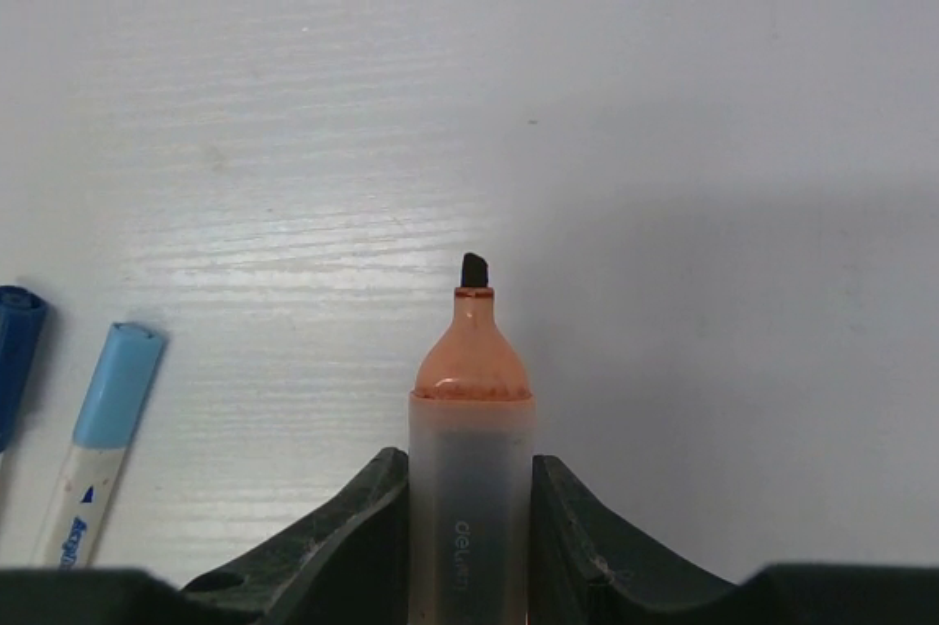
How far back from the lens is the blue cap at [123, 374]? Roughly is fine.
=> 16 cm, roughly.
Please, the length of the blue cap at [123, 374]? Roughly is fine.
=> I'd guess 3 cm.
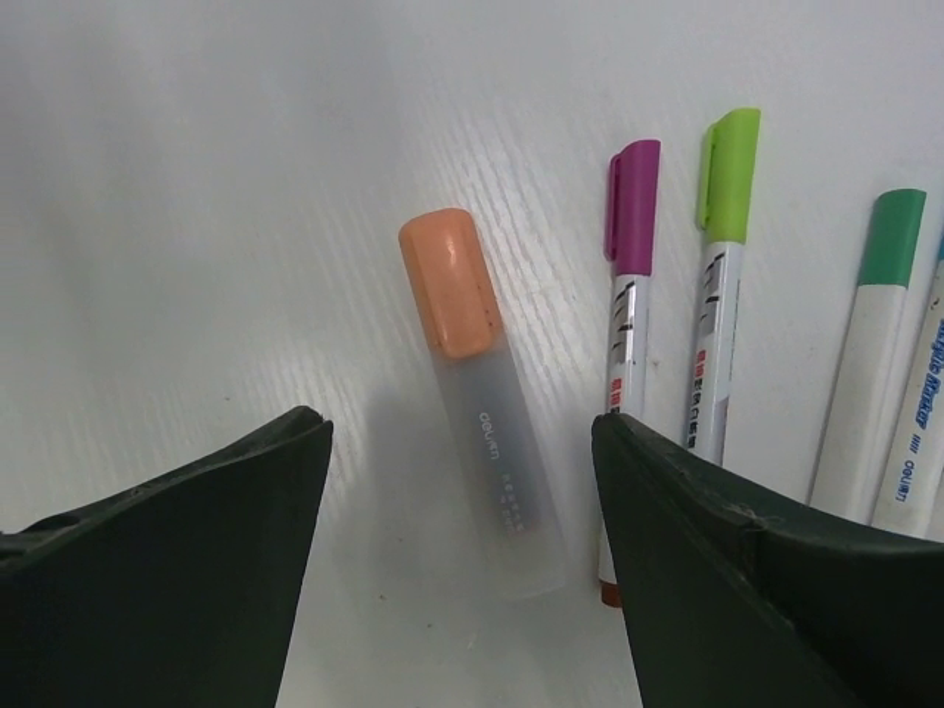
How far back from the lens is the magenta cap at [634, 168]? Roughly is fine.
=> 17 cm, roughly.
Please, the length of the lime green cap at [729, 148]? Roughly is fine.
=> I'd guess 4 cm.
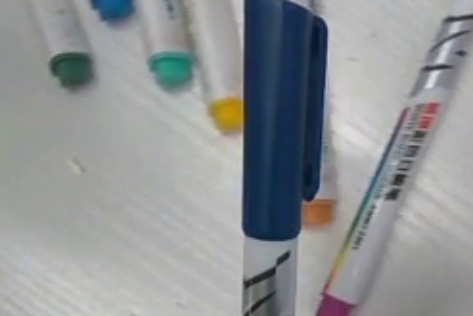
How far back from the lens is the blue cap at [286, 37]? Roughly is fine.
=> 12 cm, roughly.
